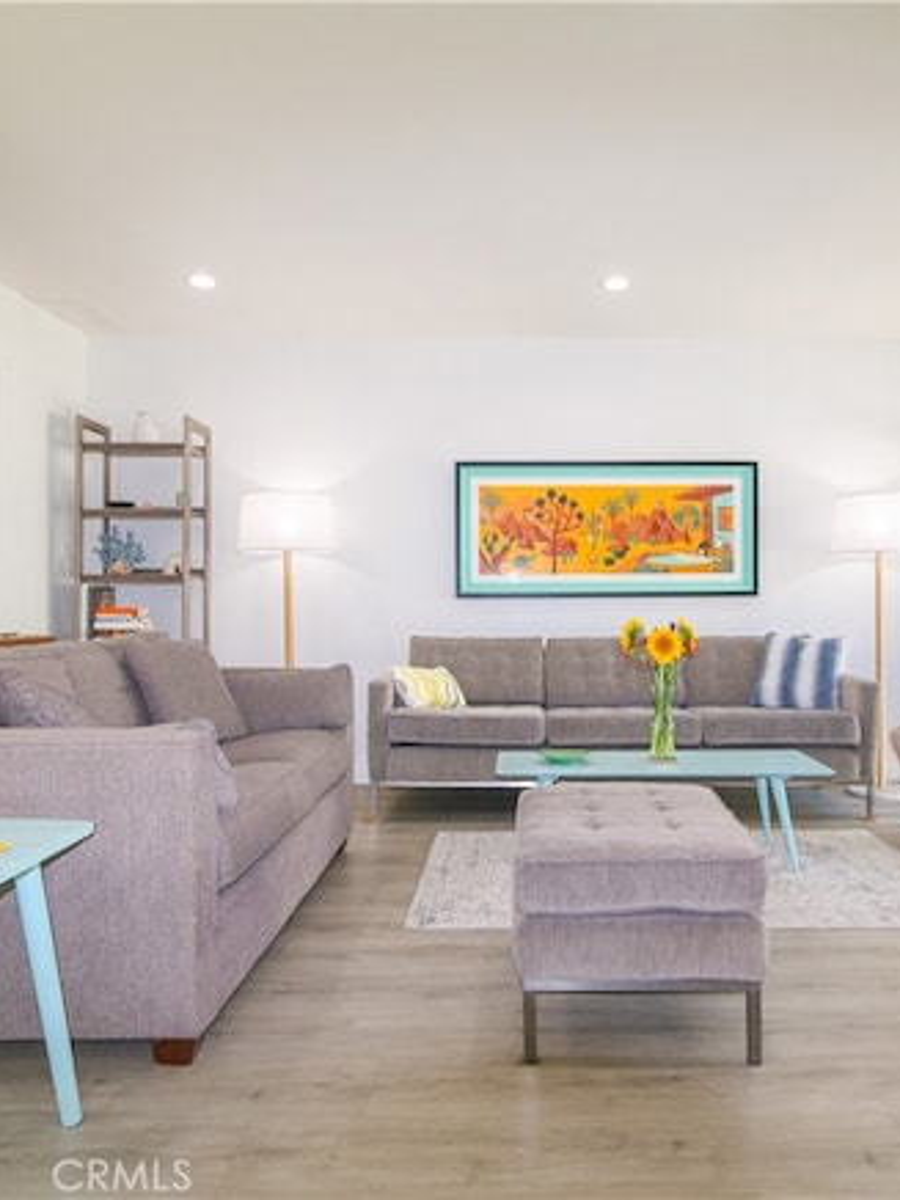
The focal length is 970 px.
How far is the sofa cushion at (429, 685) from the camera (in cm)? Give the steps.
Edges: (392, 687), (462, 690)
Real size: about 33.9 cm
Size in the image = sqrt((462 - 392)^2 + (690 - 687)^2) = 70 px
Distance = focal length * real size / size in the image = 970 * 33.9 / 70 = 469.8 cm
